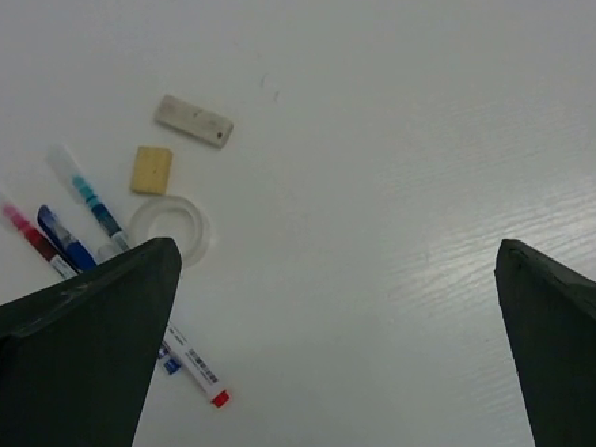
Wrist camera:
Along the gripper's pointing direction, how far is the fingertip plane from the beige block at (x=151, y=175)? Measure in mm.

about 159 millimeters

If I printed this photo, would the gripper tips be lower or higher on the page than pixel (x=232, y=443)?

higher

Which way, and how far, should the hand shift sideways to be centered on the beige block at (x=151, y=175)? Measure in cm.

13.6 centimeters to the left

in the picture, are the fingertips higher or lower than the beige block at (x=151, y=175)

lower

